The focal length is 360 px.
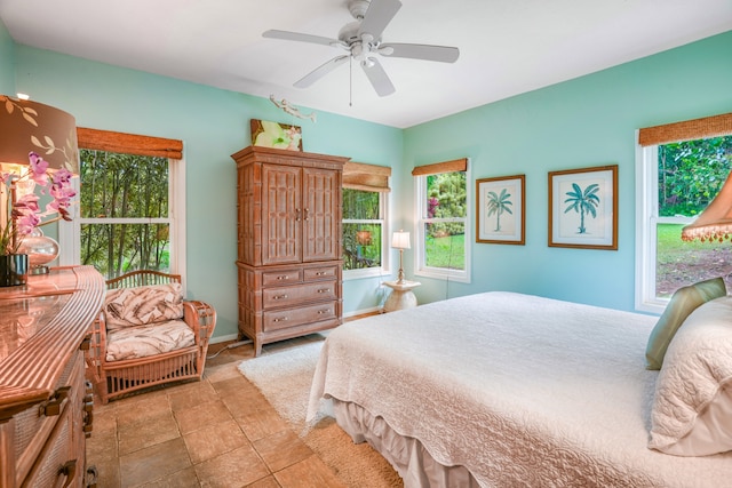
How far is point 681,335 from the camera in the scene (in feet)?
3.95

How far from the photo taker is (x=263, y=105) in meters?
3.98

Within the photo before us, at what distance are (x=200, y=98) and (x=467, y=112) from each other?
2.98 m

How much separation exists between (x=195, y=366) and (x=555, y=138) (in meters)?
3.92

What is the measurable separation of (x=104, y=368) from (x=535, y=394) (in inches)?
108

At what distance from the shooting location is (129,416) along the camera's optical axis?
242 cm

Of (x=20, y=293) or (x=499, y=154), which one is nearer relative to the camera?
(x=20, y=293)

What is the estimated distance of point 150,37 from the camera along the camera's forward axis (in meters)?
2.68

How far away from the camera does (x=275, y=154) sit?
3461 mm

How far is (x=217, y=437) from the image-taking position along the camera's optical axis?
2.20 meters

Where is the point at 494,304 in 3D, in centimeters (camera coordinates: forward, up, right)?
(287, -48, 102)

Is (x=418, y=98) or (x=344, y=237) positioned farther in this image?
(x=344, y=237)

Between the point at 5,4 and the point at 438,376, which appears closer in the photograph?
the point at 438,376

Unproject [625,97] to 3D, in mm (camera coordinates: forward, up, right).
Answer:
(3096, 1255, 2221)

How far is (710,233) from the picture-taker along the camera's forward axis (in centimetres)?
109

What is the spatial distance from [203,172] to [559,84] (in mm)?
3641

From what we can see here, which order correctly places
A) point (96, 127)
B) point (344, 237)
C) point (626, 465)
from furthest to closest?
point (344, 237), point (96, 127), point (626, 465)

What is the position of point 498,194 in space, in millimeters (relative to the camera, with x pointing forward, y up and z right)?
(4090, 557, 1496)

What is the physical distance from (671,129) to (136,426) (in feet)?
14.4

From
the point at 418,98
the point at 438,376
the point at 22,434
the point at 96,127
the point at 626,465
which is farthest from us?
the point at 418,98

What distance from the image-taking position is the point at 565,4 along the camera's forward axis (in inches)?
89.0

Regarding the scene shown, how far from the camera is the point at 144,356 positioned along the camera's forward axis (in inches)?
104

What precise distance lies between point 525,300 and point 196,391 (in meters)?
2.75
